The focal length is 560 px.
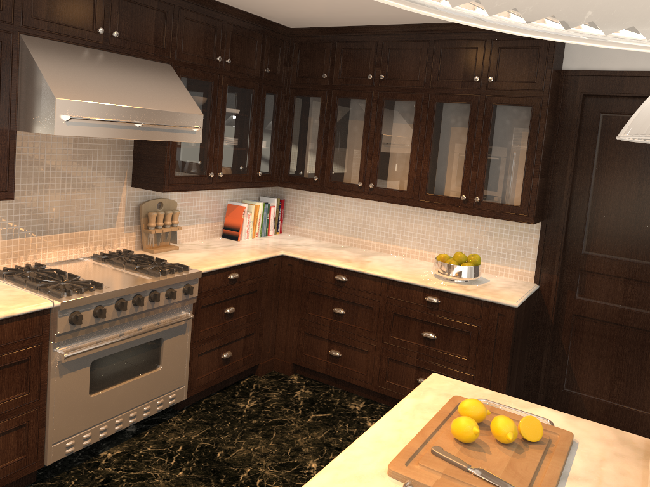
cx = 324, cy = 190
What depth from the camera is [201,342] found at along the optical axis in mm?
3510

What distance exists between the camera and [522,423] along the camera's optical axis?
165cm

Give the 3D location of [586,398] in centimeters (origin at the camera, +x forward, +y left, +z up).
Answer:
(372, -174, -138)

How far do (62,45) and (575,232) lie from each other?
3269 millimetres

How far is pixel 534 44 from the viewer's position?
136 inches

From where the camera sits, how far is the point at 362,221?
14.6 feet

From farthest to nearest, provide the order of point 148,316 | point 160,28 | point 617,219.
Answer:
point 617,219, point 160,28, point 148,316

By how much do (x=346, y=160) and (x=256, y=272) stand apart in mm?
1057

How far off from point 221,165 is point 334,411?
182 centimetres

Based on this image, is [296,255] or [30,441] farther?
[296,255]

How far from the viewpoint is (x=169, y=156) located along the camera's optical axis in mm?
3496

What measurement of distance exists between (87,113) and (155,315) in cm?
118

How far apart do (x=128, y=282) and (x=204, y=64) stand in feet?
4.90

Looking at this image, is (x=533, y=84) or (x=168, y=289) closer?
(x=168, y=289)

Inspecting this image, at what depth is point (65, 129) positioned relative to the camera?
2.56 m

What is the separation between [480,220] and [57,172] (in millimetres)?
2755

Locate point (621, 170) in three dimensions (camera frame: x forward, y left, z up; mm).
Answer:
(3578, -1895, 130)

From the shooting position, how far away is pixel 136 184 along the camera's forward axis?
11.9 ft

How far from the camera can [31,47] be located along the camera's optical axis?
2.62m

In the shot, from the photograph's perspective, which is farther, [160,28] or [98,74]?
[160,28]

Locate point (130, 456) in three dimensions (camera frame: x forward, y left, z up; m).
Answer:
(2.97, 1.03, -1.41)

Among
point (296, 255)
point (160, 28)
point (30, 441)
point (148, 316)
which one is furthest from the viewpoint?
point (296, 255)

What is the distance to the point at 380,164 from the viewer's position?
4.03 meters
